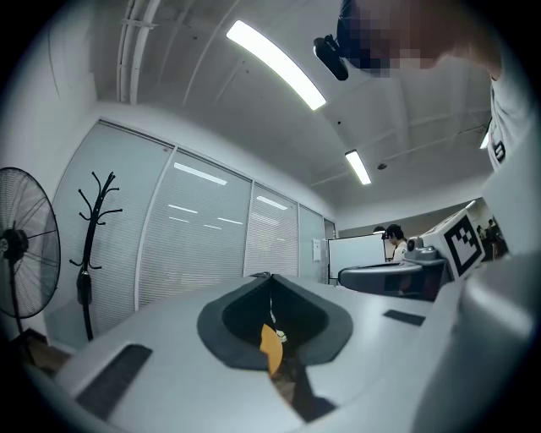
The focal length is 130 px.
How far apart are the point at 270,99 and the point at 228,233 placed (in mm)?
2121

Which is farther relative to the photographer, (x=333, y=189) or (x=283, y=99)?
(x=333, y=189)

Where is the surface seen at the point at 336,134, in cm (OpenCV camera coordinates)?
(133.0, -160.0, 207.6)

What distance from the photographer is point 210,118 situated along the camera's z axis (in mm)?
1437

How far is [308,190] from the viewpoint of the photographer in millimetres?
2864

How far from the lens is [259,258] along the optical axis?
5.117 feet

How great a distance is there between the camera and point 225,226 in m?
1.377

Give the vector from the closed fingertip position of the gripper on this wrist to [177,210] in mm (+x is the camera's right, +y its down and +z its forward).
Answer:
(-896, -101, 956)

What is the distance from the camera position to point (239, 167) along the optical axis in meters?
1.652

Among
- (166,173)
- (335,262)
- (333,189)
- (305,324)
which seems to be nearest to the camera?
(305,324)

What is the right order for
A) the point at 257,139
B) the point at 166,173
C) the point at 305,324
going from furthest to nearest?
the point at 257,139 → the point at 166,173 → the point at 305,324

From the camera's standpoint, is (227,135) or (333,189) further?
(333,189)

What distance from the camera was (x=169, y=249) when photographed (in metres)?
0.953

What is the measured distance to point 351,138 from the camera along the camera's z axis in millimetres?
2180

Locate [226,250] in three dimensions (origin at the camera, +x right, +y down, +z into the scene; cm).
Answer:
(-46.6, 39.3, 133.0)

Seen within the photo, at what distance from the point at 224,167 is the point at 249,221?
0.757 meters

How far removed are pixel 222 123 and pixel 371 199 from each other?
4.067 m

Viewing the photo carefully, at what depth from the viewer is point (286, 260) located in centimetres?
188.2

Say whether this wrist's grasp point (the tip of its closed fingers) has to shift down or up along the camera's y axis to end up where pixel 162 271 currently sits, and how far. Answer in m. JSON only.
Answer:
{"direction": "down", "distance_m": 0.449}

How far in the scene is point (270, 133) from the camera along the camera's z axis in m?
2.195

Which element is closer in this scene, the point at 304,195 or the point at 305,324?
the point at 305,324

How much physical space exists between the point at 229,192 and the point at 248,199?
285 millimetres

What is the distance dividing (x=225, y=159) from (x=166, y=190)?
81.5 cm

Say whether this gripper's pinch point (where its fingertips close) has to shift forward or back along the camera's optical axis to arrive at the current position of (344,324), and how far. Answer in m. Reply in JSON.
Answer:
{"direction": "back", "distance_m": 0.066}

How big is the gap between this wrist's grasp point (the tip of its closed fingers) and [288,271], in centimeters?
196.9

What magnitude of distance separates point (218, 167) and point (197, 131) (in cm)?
54.8

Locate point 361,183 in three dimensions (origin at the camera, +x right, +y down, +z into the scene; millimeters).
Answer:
(2847, -966, 3363)
